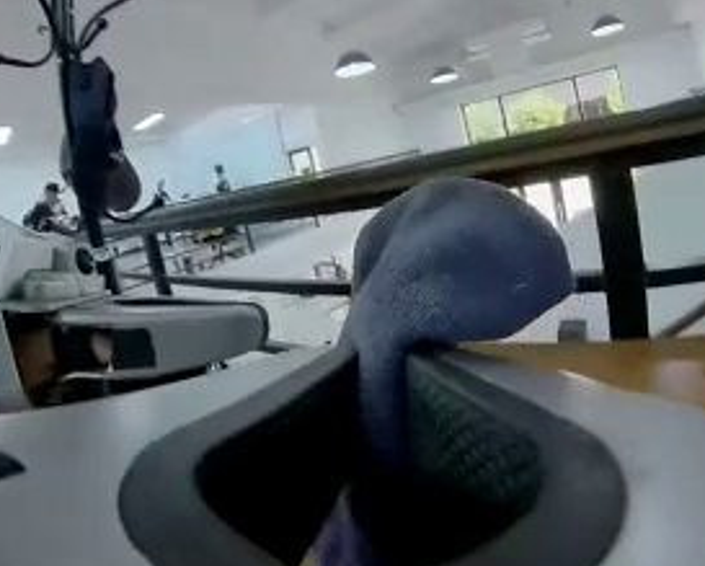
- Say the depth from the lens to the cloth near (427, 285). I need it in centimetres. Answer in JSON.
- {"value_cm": 10.9}
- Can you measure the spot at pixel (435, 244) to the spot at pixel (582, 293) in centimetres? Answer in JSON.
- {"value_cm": 56.7}
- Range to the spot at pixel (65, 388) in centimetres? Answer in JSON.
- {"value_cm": 18.8}
